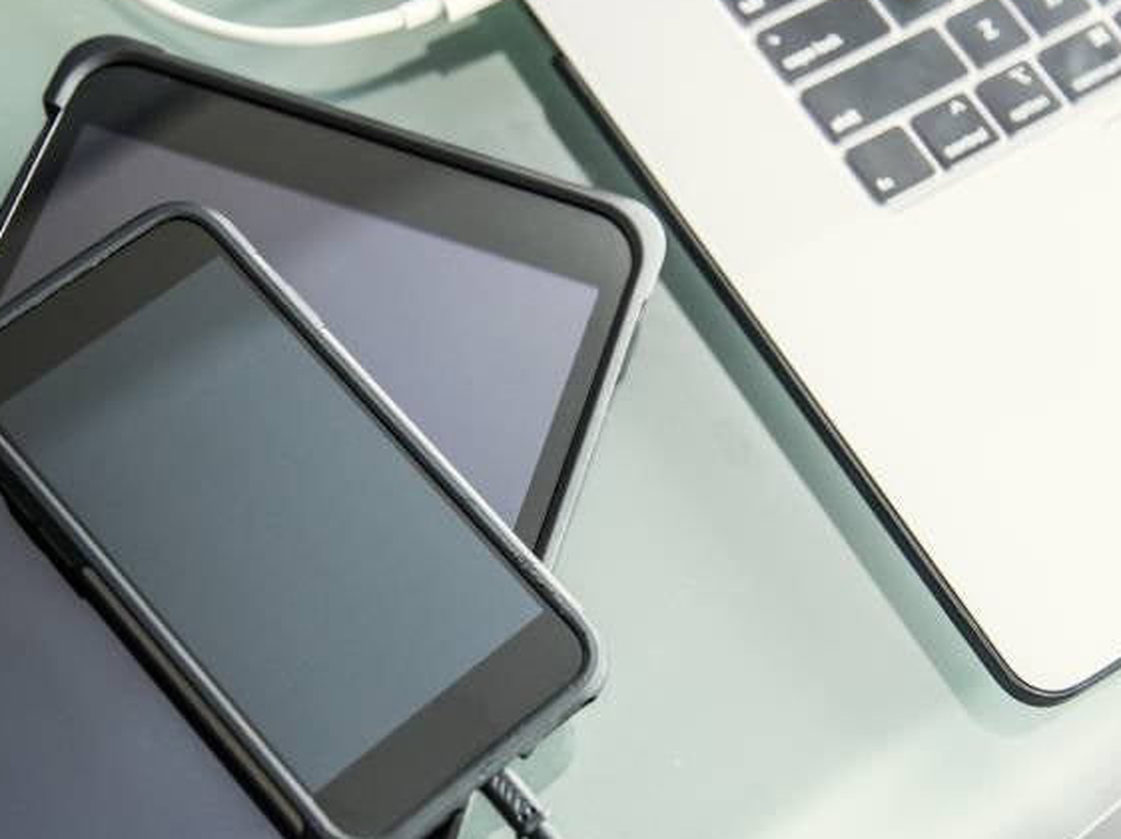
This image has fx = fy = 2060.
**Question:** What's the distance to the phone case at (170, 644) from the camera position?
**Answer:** About 45.0 cm from the camera.

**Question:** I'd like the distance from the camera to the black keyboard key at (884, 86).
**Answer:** Around 51.5 cm.

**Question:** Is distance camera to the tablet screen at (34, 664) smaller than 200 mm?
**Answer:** No

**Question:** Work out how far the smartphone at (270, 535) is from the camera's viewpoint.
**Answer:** I'd say 46.6 cm.

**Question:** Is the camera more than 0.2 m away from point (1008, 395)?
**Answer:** Yes

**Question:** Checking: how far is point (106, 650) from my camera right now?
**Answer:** It's roughly 46.5 cm from the lens.

